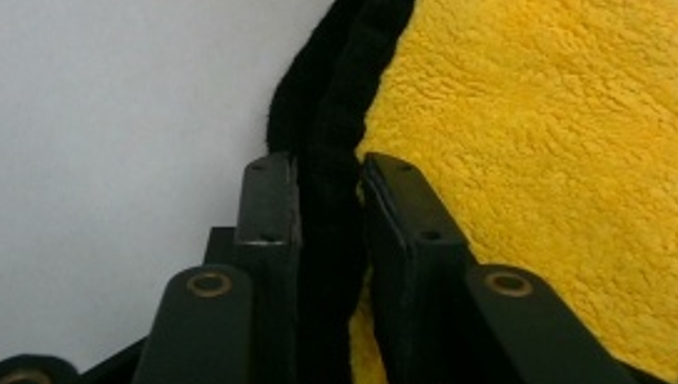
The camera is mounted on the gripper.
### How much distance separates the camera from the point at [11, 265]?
approximately 10.5cm

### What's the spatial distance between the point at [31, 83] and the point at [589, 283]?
approximately 12.4cm

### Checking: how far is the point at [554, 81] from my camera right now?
approximately 11.2cm

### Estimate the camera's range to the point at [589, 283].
approximately 10.3cm

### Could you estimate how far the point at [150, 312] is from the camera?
approximately 10.8cm

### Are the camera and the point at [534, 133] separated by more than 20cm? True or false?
false

